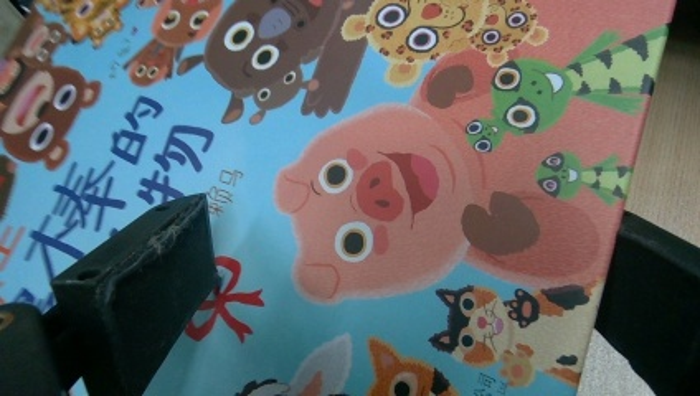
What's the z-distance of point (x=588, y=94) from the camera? About 3.4 inches.
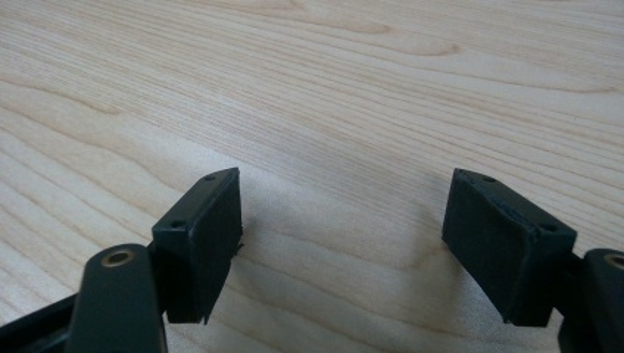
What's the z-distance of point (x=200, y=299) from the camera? About 2.7 inches.
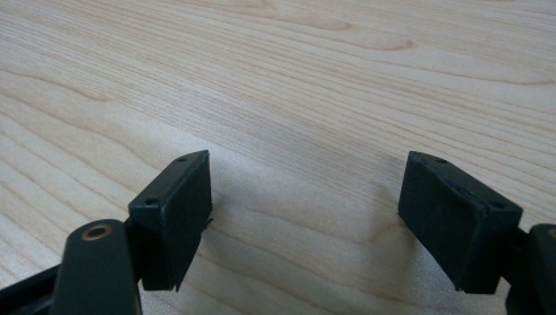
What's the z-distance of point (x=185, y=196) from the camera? About 2.9 inches.
